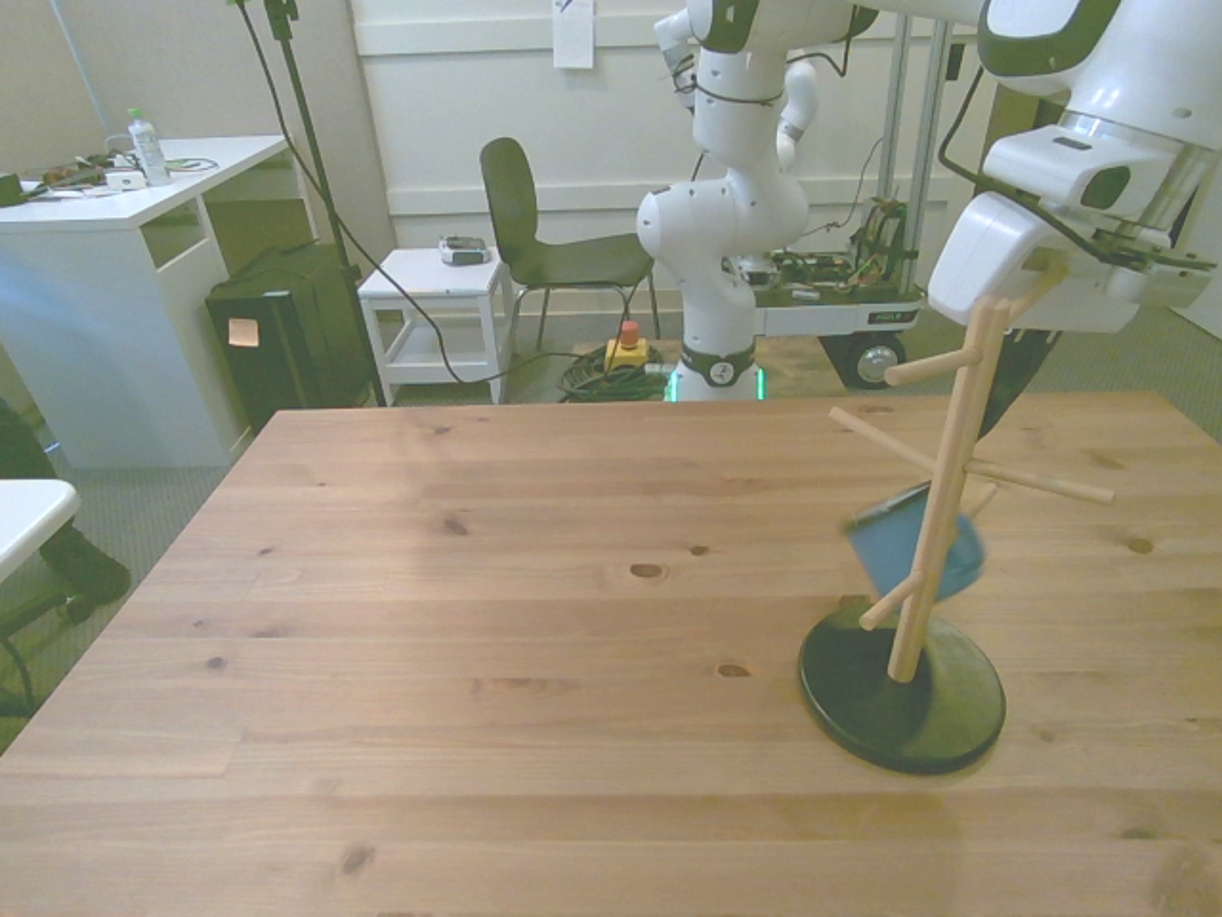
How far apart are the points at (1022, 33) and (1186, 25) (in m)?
0.091
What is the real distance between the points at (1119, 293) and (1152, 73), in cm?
15.2
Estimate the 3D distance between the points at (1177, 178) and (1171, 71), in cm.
5.8
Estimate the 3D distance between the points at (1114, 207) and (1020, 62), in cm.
12.1
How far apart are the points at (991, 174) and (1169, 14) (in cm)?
10.9
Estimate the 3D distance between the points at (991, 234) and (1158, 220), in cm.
10.1
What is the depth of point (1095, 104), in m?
0.434
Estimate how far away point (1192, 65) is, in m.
0.400
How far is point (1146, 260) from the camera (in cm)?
51.0
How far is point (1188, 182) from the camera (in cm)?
42.8
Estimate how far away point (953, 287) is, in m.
0.454
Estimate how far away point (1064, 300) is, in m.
0.488
